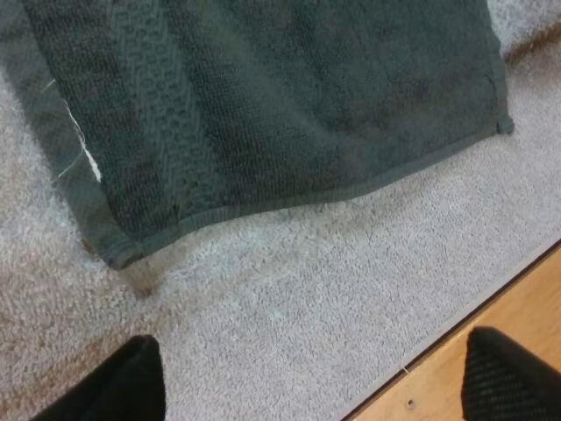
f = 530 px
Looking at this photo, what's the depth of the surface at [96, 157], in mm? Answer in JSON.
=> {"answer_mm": 233}
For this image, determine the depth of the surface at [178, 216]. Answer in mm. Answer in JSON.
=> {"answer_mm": 249}
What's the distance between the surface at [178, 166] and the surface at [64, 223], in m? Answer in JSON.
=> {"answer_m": 0.054}
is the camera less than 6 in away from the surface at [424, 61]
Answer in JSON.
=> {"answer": false}
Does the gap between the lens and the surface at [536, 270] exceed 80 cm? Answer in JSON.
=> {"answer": false}
